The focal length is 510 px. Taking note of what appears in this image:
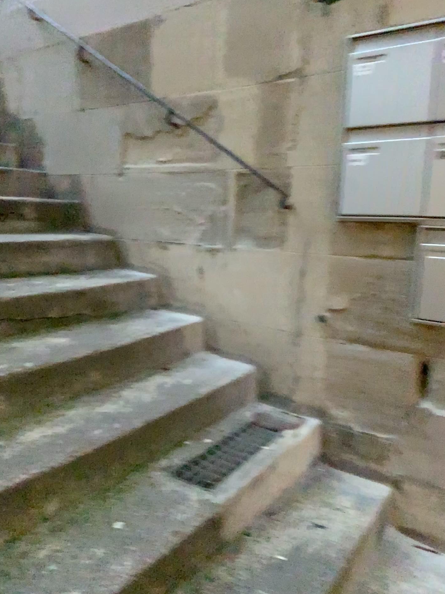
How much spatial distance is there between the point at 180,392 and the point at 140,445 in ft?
0.79

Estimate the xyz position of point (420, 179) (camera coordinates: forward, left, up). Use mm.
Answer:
(1645, -643, 382)

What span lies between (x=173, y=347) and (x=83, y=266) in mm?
649

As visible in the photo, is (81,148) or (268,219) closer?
(268,219)

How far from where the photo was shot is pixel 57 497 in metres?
1.32

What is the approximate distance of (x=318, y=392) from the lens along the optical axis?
1999mm

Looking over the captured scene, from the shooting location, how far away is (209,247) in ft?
7.39

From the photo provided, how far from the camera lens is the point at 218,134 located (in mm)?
2158

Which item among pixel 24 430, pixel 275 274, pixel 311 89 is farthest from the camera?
pixel 275 274

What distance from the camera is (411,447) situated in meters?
1.80

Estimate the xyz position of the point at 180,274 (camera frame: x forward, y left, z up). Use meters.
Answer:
(2.37, 0.19, 0.11)

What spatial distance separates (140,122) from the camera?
2.42 meters

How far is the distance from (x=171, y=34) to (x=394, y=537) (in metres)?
2.25

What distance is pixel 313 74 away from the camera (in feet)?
6.10

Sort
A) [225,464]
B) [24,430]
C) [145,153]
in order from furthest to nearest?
1. [145,153]
2. [225,464]
3. [24,430]

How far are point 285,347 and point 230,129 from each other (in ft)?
3.07

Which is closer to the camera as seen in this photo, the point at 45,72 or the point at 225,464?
the point at 225,464

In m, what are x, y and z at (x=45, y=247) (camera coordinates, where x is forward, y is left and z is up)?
(2.33, 0.81, 0.23)

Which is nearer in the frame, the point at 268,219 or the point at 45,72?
the point at 268,219

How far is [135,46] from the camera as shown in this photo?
95.1 inches

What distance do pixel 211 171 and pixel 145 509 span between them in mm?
1393

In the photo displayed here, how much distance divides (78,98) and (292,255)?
152 centimetres

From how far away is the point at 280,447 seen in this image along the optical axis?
1805 mm
